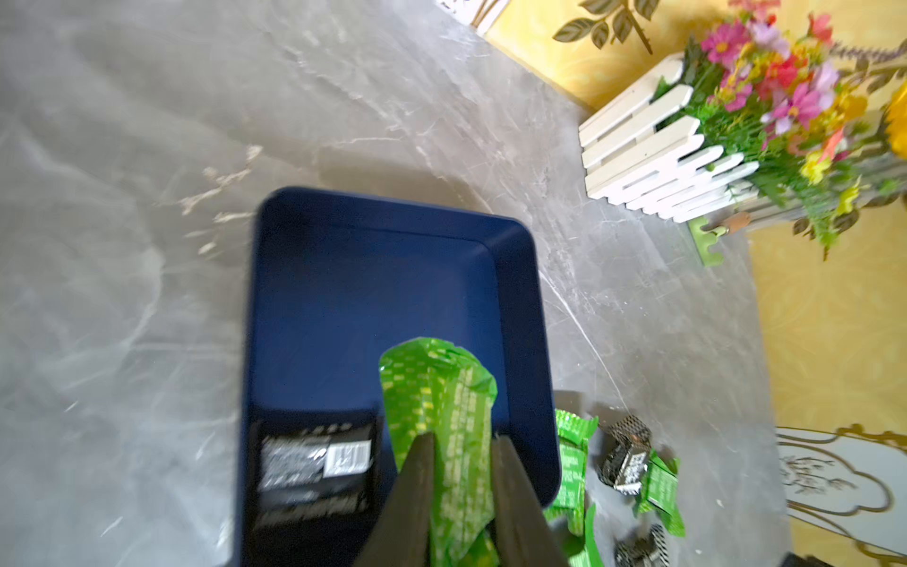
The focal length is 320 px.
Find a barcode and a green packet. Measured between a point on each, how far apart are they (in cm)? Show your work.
Barcode: pixel (347, 457), depth ~ 19.0 cm
Green packet: pixel (656, 497), depth ~ 31.2 cm
Difference in the image plane ~ 28.3 cm
Depth difference = 31.2 - 19.0 = 12.2 cm
Distance = sqrt(difference in the image plane**2 + depth difference**2) = sqrt(28.3**2 + 12.2**2) = 30.8 cm
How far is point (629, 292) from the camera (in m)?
0.384
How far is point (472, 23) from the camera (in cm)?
36.6
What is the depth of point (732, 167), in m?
0.341
